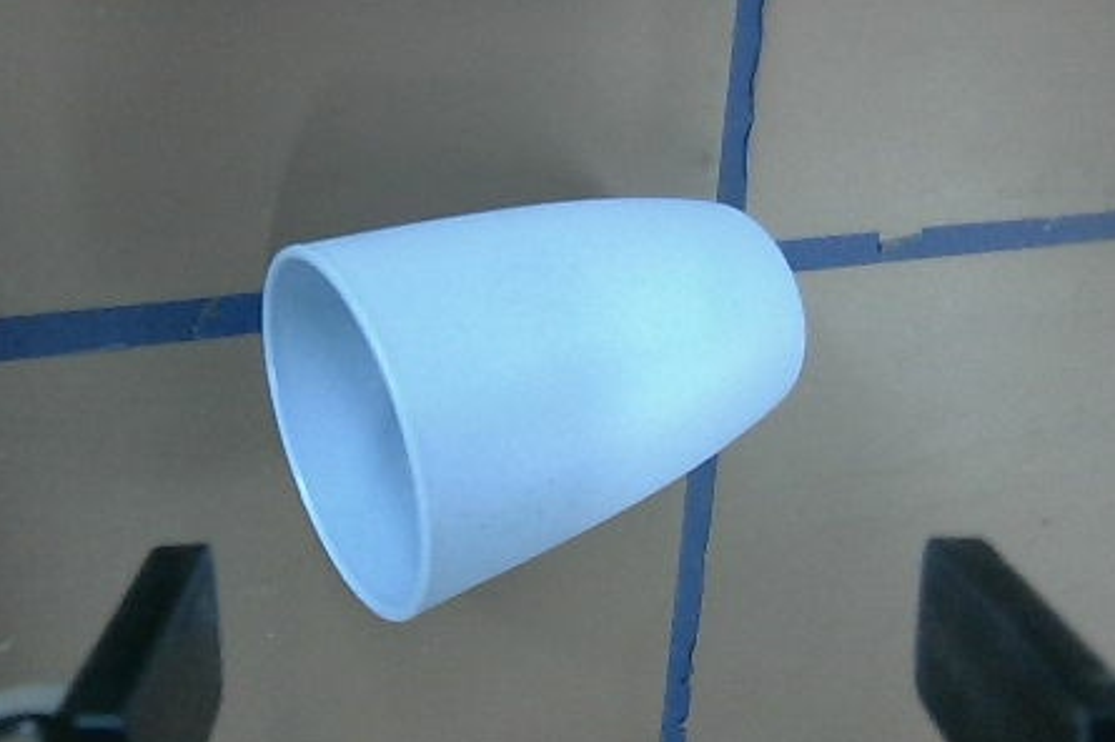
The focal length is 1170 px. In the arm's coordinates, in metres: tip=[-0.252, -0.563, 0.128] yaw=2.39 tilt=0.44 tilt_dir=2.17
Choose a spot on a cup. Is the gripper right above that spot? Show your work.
Cup: at (492, 379)
Going straight down, the gripper lands at: (425, 429)
Error right in the picture: about 0.015 m
Error up in the picture: about 0.006 m
Picture right, in the arm's axes = (cos(yaw), sin(yaw)) = (cos(2.39), sin(2.39)) = (-0.731, 0.683)
Picture up, in the arm's axes = (-sin(yaw), cos(yaw)) = (-0.683, -0.731)
Move = error right * picture right + error up * picture up = 0.015 * (-0.731, 0.683) + 0.006 * (-0.683, -0.731) = (-0.015, 0.006) m
Goal = tip + move = (-0.252, -0.563) + (-0.015, 0.006) = (-0.267, -0.557) m
Length of the move = sqrt((-0.015)^2 + 0.006^2) = 0.016 m
Lined up (within 0.02 m)? 0.016 < 0.02, so yes
